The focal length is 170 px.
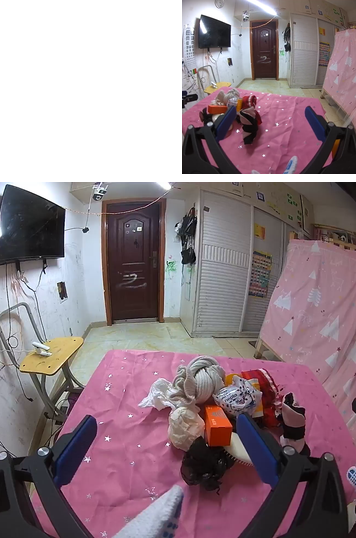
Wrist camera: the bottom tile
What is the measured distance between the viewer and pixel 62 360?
2.286ft

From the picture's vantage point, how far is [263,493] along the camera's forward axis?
0.14m

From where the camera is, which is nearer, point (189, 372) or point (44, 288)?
point (189, 372)

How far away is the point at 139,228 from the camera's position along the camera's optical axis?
186.5cm

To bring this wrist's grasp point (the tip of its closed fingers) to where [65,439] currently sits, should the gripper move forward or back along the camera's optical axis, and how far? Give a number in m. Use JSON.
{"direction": "back", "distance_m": 0.059}

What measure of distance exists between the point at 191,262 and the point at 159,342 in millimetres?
1081

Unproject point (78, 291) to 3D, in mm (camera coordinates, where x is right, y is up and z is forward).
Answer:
(-1306, 947, 1843)

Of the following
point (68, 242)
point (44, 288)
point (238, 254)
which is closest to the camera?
point (44, 288)

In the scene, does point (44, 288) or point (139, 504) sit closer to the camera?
point (139, 504)

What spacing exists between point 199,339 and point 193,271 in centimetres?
88.6

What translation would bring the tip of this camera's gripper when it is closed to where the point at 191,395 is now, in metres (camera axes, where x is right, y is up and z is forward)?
(0.028, -0.006, 0.093)

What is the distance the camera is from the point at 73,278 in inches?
62.71

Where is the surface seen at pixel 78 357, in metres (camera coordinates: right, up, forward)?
(-1.164, 0.046, 1.724)

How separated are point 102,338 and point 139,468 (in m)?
2.23

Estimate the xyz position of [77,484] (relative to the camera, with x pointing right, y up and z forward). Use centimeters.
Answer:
(-11.9, -15.1, 13.4)

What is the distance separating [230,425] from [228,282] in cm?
212.7

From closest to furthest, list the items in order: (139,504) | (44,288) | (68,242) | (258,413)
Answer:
1. (139,504)
2. (258,413)
3. (44,288)
4. (68,242)

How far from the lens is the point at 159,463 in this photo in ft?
0.60

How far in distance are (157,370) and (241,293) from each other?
83.53 inches

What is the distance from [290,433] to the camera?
0.607 ft

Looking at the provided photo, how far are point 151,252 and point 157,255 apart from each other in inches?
3.68

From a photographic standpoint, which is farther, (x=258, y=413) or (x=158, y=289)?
(x=158, y=289)

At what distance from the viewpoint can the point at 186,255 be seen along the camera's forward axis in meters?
1.69

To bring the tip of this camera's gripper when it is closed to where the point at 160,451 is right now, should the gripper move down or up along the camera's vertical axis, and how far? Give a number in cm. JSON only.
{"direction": "down", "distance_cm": 7.9}

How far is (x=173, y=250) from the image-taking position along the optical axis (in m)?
2.08

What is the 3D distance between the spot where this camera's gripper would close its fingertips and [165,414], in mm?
132

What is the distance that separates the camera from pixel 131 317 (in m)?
2.58
